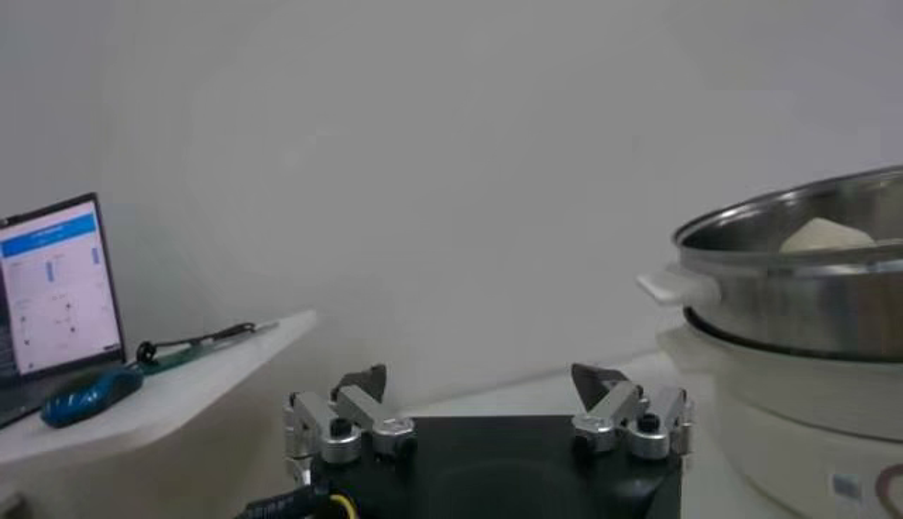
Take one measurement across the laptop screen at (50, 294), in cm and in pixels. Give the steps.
Real size: about 24.1 cm
Edges: (35, 210), (64, 369)
Size in pixels = sqrt((64 - 35)^2 + (369 - 210)^2) = 162 px
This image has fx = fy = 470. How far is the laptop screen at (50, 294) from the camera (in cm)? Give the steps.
Distance = focal length * real size / size in pixels = 470 * 24.1 / 162 = 69.9 cm
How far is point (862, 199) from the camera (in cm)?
46.1
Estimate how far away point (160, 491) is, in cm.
91.0
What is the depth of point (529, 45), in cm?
67.4
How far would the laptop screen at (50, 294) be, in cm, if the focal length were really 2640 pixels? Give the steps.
Distance = focal length * real size / size in pixels = 2640 * 24.1 / 162 = 392.7 cm
